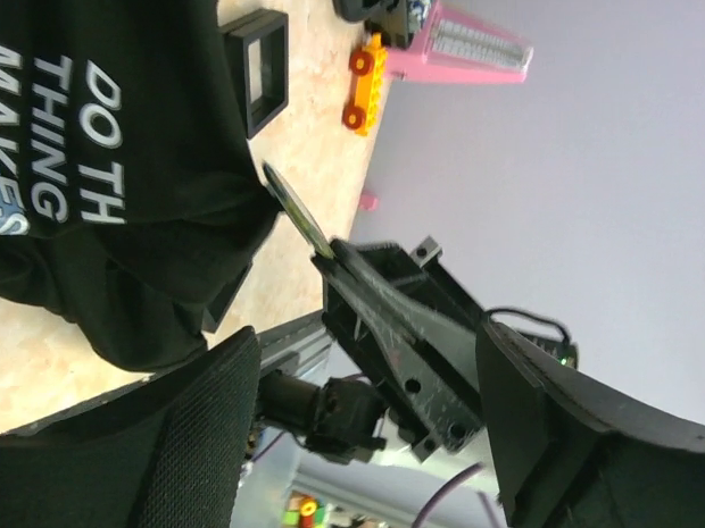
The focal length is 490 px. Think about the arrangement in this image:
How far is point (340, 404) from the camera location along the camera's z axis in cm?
53.0

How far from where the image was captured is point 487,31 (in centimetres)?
62.4

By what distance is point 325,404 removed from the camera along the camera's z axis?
53.8 centimetres

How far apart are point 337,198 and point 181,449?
1.986 ft

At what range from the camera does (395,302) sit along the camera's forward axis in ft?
0.700

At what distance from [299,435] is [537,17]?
0.741 metres

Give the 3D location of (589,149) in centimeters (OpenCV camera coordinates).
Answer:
(38.6, -18.7, 78.1)

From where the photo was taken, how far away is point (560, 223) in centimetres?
79.6

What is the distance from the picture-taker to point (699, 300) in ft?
2.463

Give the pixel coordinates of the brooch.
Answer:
(299, 211)

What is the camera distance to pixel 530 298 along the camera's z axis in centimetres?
81.1

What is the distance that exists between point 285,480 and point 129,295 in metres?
0.696

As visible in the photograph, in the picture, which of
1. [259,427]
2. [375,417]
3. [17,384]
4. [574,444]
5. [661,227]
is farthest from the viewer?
[661,227]

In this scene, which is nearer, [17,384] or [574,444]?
[574,444]

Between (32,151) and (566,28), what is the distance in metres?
0.855

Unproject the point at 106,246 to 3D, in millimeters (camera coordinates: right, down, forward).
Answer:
(-99, -7, 201)

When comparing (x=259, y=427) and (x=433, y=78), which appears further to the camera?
(x=433, y=78)

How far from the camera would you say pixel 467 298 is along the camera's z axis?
269mm
